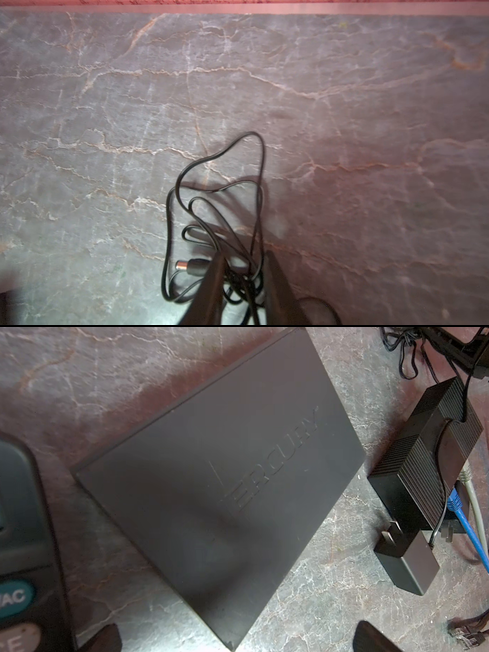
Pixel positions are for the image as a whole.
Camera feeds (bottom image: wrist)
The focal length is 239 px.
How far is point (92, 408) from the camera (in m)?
0.11
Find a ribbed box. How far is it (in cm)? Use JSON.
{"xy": [421, 462], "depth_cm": 21.8}
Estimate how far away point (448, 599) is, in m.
0.29
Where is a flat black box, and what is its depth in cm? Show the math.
Location: (222, 496)
Edge pixels: (186, 398), (295, 562)
Size in the image = sqrt((295 - 186)^2 + (562 - 398)^2) = 197 px
Real size: about 10.0 cm
Depth = focal length * real size / size in the image = 239 * 10.0 / 197 = 12.1 cm
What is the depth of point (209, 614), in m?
0.11
